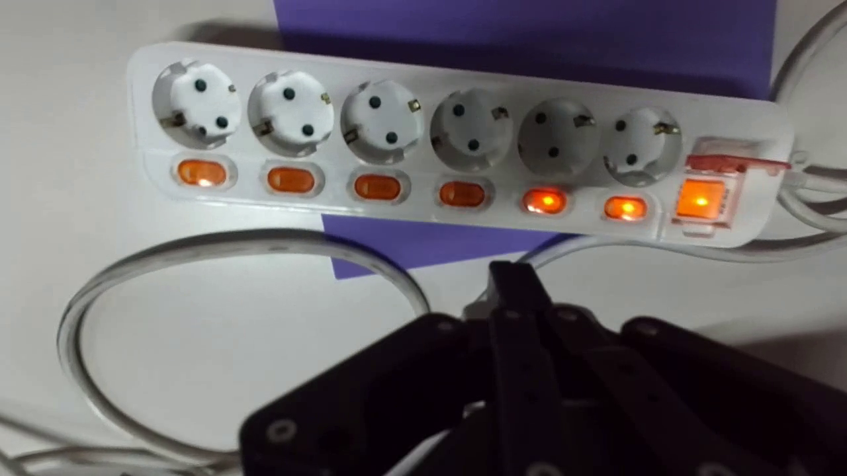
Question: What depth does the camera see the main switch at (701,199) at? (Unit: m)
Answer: 0.246 m

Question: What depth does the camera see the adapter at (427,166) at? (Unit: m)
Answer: 0.236 m

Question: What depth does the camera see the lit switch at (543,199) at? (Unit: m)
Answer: 0.242 m

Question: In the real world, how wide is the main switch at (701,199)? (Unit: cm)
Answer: 2.4 cm

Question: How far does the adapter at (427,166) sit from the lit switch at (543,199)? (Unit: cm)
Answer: 6.0 cm

